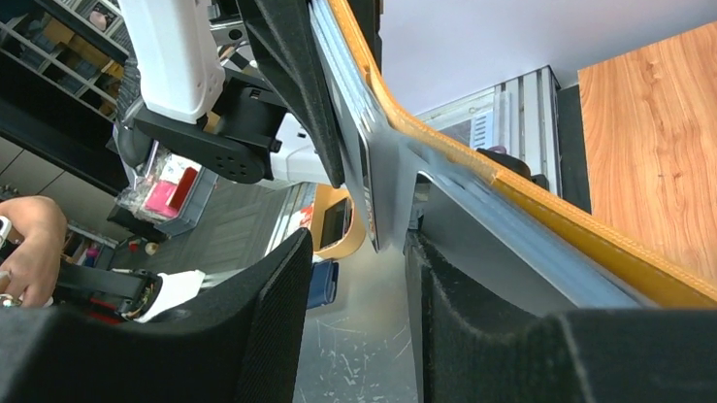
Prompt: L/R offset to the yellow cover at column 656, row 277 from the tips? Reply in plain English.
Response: The horizontal offset in the image from the tool tip to the yellow cover at column 656, row 277 is 69 millimeters to the right.

